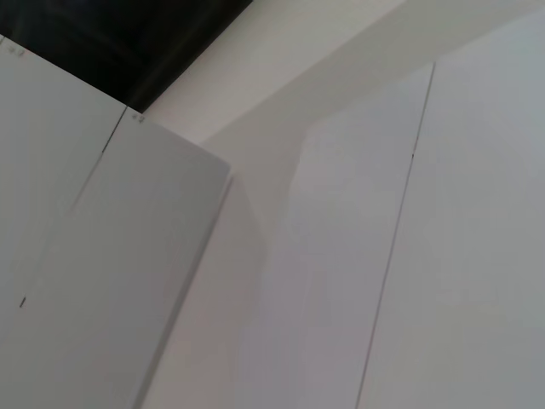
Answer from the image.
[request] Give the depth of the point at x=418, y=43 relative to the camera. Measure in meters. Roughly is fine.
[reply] 1.06 meters
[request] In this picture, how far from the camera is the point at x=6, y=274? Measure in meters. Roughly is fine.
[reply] 1.26 meters
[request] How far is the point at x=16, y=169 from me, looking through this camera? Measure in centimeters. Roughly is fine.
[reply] 132 centimeters
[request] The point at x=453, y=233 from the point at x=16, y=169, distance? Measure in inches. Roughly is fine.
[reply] 43 inches
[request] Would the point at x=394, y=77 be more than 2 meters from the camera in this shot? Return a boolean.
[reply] False
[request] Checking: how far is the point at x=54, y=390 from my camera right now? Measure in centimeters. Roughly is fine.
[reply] 125 centimeters
